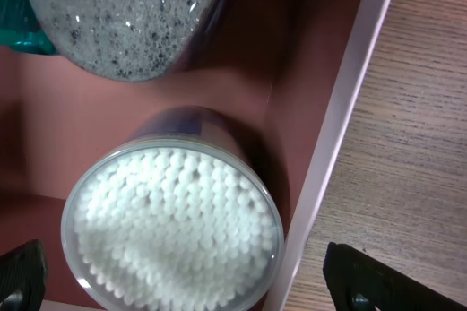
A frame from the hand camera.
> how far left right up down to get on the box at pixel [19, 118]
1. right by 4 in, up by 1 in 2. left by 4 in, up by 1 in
2
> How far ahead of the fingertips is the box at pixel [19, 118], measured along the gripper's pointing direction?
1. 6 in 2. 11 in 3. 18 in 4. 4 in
4
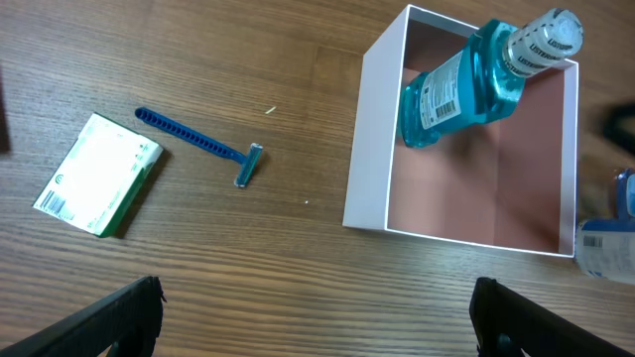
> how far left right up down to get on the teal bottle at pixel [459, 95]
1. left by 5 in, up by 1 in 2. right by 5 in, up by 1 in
2
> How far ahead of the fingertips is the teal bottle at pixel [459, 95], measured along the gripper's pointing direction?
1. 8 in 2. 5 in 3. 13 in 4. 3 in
1
